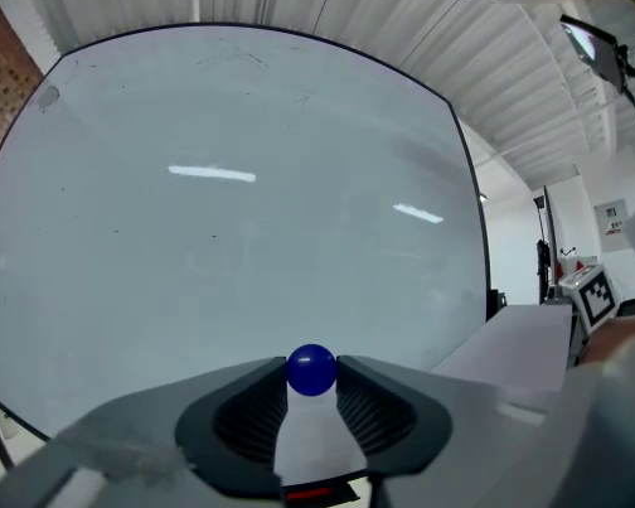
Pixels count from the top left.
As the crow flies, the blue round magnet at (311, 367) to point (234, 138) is 264 mm.
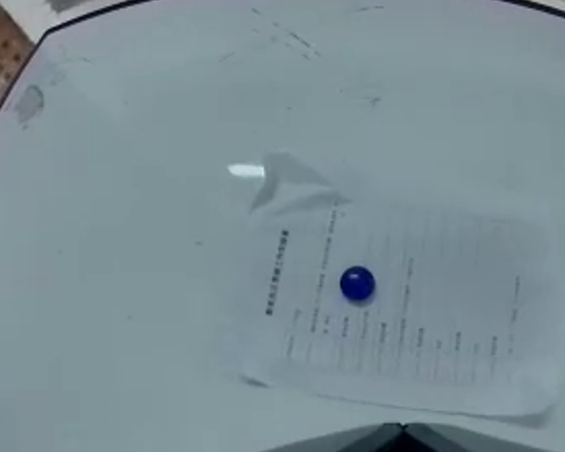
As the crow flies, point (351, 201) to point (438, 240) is 85 mm.
